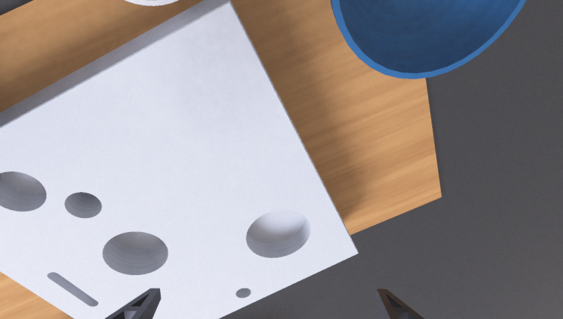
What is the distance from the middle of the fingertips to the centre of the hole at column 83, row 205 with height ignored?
0.084 meters
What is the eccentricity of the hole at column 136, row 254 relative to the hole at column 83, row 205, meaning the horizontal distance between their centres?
0.043 meters
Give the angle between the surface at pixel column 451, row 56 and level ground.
79°
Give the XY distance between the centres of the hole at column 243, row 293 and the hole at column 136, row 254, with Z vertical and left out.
0.078 meters
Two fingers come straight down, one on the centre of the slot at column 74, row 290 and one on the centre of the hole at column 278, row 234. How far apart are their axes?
0.126 meters
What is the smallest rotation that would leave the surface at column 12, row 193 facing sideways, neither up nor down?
0°
